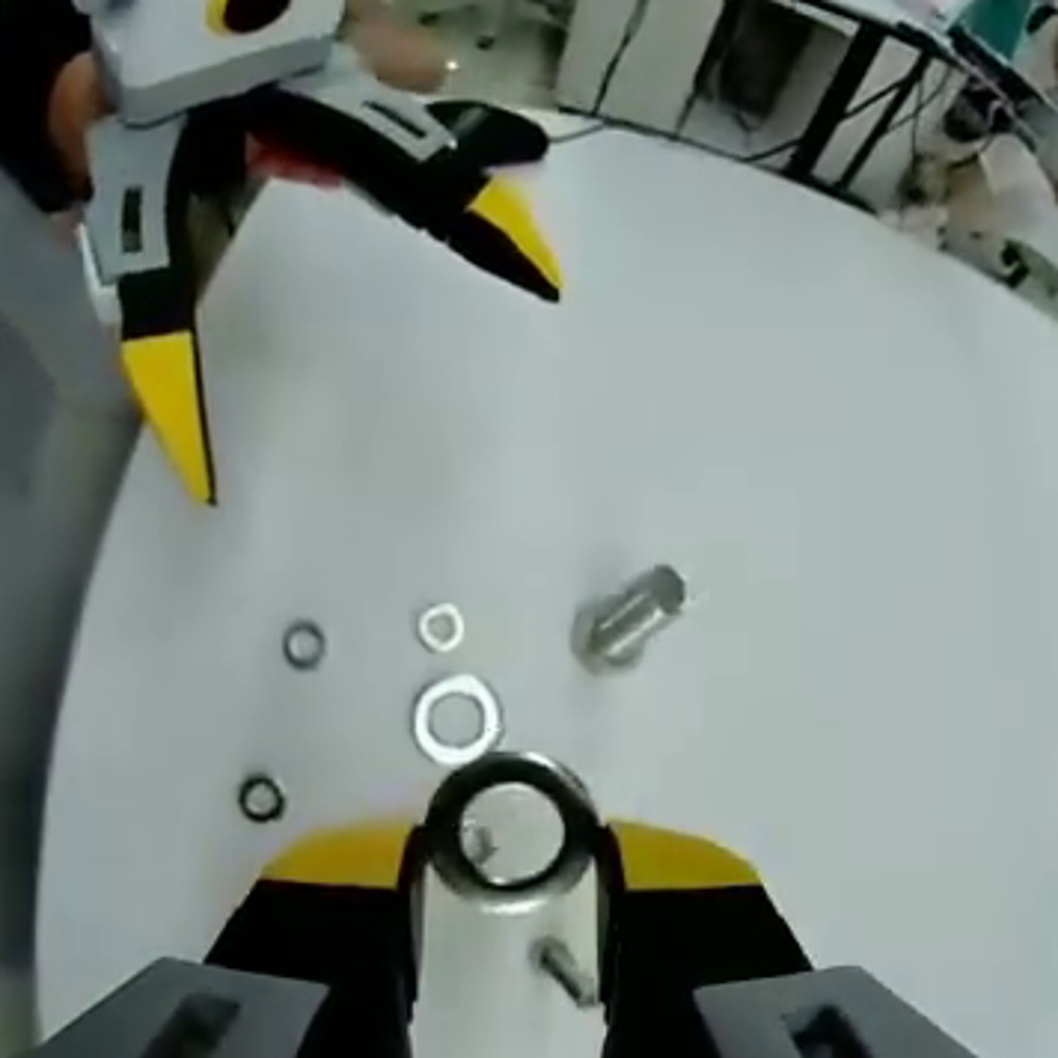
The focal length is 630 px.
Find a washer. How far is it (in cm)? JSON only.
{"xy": [474, 687], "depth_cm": 24.5}
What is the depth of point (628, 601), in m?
0.21
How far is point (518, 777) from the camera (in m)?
0.13
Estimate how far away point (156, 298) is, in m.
0.15
